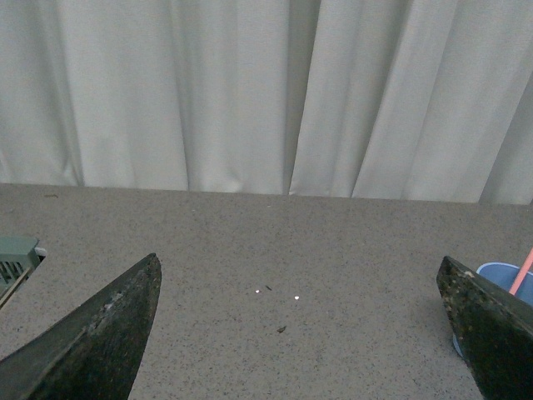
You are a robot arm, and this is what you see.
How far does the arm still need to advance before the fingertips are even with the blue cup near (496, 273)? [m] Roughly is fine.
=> 0.21 m ahead.
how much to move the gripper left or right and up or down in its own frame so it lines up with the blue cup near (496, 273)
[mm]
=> Move 252 mm to the right and 187 mm down.
